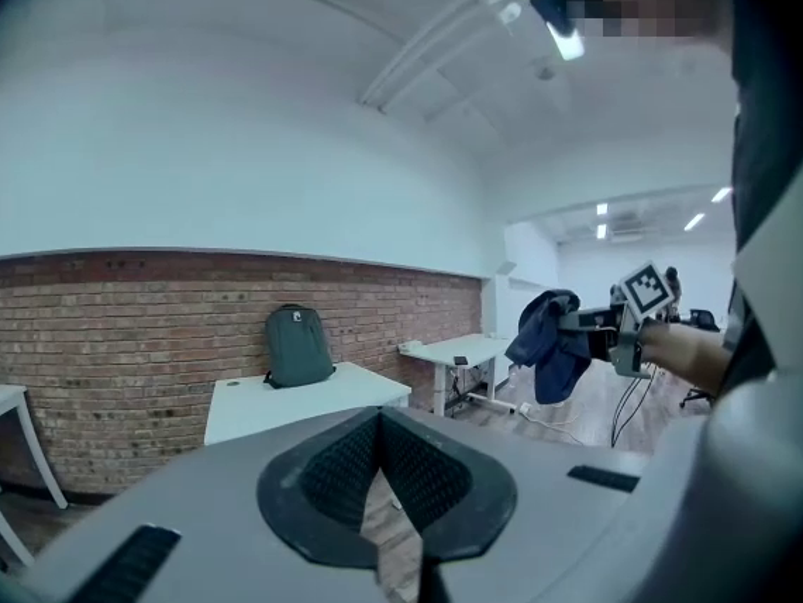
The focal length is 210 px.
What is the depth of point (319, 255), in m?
1.142
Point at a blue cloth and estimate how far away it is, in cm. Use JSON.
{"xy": [558, 354], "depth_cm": 29.1}
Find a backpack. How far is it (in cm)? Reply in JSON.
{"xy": [297, 347], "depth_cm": 96.4}
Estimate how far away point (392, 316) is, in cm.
160.7
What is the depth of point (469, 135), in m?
1.981
